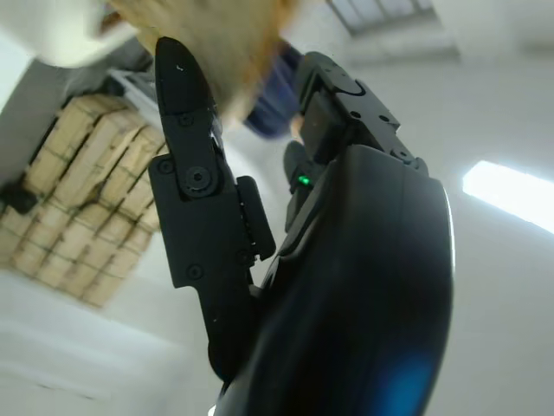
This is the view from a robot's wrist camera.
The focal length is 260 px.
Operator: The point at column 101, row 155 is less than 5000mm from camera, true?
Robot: Yes.
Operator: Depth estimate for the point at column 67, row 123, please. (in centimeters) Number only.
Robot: 265.5
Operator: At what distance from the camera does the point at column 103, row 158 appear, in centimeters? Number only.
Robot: 288.6
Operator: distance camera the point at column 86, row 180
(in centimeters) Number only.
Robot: 292.3
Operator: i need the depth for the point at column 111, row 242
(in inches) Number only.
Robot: 125.9
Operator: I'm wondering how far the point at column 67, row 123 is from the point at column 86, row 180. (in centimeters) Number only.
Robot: 62.3
